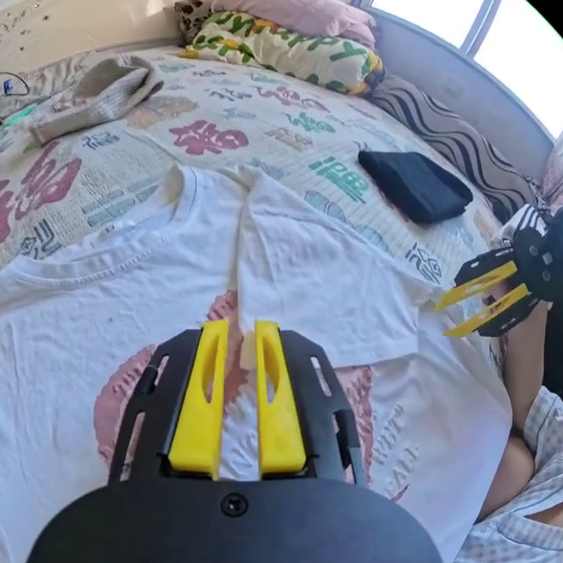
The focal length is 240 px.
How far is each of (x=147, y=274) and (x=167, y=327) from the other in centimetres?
5.8

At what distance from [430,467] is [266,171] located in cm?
42.9

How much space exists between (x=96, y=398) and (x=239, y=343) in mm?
129

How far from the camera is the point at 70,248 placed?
190mm

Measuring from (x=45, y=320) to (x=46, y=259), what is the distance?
0.075m

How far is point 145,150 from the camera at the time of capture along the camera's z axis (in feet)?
0.995

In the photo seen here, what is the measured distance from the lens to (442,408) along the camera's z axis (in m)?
0.227

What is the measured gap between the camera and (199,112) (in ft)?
1.345

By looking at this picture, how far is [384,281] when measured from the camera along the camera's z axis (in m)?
0.289

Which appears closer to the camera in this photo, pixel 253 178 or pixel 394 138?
pixel 253 178

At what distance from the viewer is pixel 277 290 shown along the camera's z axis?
0.768 feet

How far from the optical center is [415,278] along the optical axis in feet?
0.986

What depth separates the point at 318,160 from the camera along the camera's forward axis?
393 millimetres

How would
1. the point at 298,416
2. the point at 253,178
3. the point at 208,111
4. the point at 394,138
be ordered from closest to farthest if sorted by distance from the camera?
the point at 298,416 → the point at 253,178 → the point at 208,111 → the point at 394,138

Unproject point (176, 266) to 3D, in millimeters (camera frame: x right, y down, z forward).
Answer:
(-100, -17, 216)

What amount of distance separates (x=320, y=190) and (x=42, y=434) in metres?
0.431

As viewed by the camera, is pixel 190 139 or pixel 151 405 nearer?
pixel 151 405

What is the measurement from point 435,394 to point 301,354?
0.245 metres

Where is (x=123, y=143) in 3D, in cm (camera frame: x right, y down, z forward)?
(-24.3, -23.6, 30.4)

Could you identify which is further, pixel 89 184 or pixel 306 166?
pixel 306 166

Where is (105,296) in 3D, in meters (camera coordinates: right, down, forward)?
(-0.157, 0.009, 0.178)

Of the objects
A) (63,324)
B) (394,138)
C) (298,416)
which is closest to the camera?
(298,416)

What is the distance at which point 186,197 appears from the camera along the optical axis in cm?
26.7
